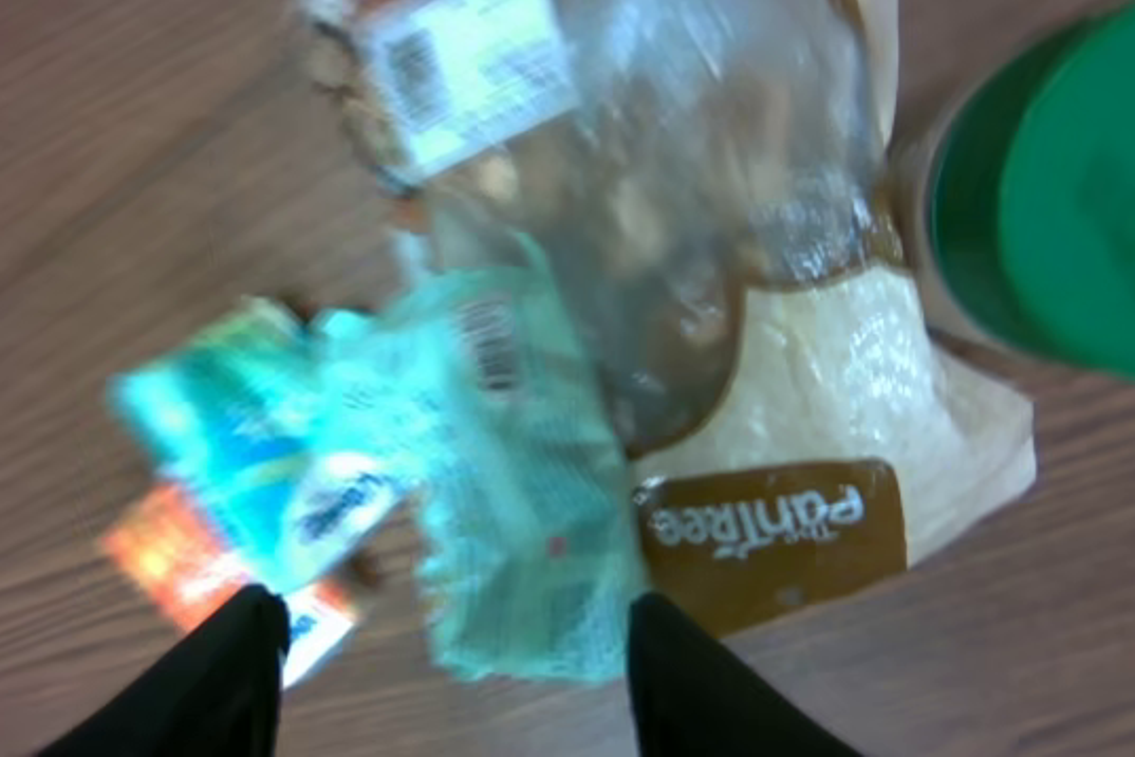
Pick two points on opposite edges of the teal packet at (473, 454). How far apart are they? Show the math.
Actual size: about 11.0 cm
Endpoints: (412, 294), (560, 679)
Apparent size = sqrt((560 - 412)^2 + (679 - 294)^2) = 412 px
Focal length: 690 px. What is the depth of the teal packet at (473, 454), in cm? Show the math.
Depth = focal length * actual size / apparent size = 690 * 11.0 / 412 = 18.4 cm
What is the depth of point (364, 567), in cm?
23.8
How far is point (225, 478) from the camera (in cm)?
18.6
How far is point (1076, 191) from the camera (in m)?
0.11
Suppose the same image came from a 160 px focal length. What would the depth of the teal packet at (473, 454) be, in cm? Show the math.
Depth = focal length * actual size / apparent size = 160 * 11.0 / 412 = 4.3 cm
